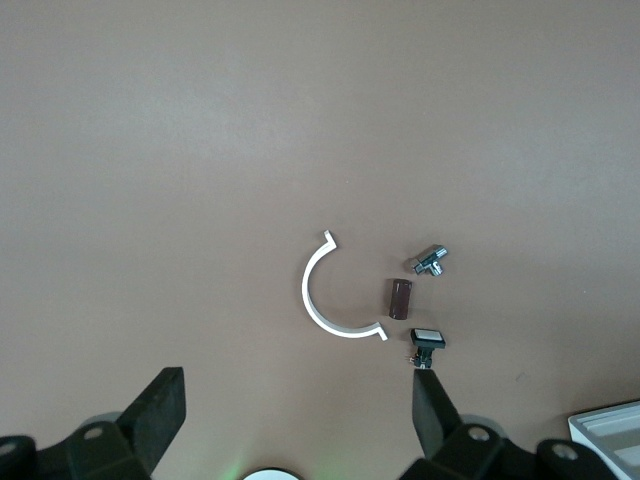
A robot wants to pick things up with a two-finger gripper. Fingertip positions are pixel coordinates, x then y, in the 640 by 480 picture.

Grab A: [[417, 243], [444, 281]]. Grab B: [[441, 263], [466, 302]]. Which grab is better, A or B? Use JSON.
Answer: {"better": "A", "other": "finger_hits_object"}

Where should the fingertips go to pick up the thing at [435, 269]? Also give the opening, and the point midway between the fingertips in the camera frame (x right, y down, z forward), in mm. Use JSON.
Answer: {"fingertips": [[421, 247], [440, 277]], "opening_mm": 59, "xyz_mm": [173, 30, 622]}

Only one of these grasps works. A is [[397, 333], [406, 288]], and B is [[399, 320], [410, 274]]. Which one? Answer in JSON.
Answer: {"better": "B", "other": "finger_hits_object"}

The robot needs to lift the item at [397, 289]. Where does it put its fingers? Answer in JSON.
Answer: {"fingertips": [[384, 295], [413, 298]]}

